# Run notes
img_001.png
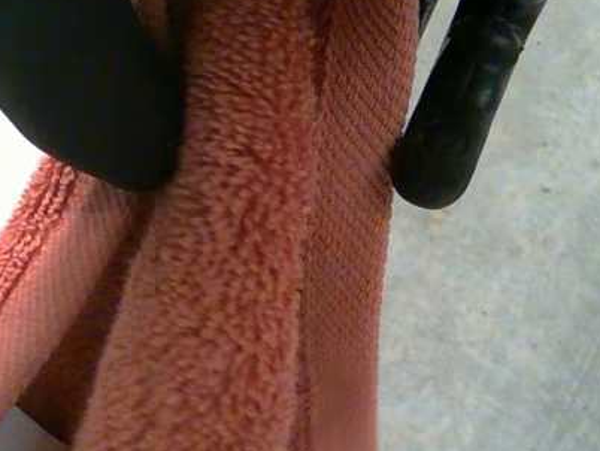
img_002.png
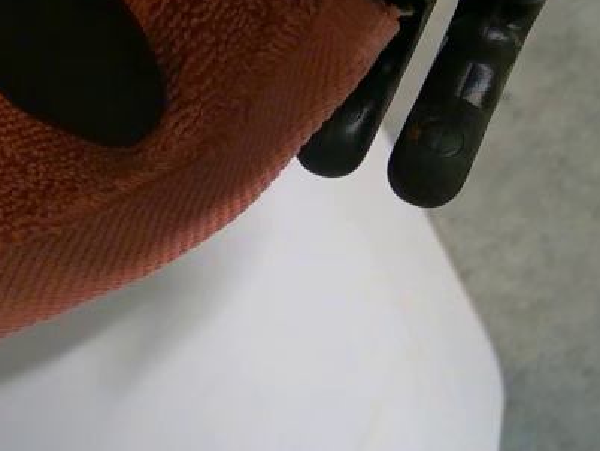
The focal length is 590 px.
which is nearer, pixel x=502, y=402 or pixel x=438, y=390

pixel x=438, y=390

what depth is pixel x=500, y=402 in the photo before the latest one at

73.3 cm

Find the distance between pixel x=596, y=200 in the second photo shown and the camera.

51.7 cm

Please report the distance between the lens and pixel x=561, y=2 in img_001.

78.5 cm

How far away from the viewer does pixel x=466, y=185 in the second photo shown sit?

55.4 cm

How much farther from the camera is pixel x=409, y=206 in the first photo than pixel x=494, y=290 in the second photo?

28.6 cm

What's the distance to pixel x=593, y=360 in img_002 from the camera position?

55.8 cm

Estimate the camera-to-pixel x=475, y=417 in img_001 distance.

74.7 cm

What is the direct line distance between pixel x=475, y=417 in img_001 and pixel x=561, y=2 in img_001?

54.3 cm

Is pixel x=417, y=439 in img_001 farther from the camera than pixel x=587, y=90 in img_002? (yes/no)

yes

